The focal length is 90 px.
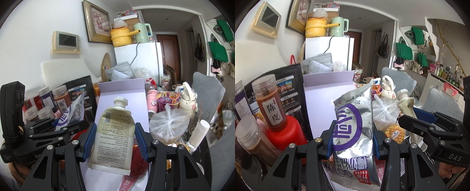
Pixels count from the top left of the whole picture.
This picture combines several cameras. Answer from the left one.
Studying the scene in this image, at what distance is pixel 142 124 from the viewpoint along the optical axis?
0.319m

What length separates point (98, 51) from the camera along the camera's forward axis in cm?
78.5

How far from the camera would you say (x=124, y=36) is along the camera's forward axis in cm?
76.8

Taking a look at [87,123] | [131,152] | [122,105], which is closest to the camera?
[131,152]

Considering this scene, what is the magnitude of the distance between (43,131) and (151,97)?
50.4 cm

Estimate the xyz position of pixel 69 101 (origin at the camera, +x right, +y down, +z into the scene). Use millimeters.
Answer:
(-169, 4, 299)

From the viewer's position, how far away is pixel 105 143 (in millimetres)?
98

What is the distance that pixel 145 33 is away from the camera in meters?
0.724

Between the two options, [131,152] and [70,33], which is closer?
[131,152]

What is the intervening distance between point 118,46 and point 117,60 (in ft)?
0.526

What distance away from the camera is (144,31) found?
2.343 ft

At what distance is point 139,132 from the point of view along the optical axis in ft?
0.314

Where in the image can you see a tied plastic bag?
[168,123]

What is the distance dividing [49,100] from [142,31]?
3.264 feet

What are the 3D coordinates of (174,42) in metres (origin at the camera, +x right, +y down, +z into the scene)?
(2.330, -2.269, 2.447)

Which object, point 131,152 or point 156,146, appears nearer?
point 156,146

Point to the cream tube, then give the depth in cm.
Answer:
(113, 135), 10.3 cm

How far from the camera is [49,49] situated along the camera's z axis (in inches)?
13.78

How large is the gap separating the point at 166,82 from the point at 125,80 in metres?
0.443
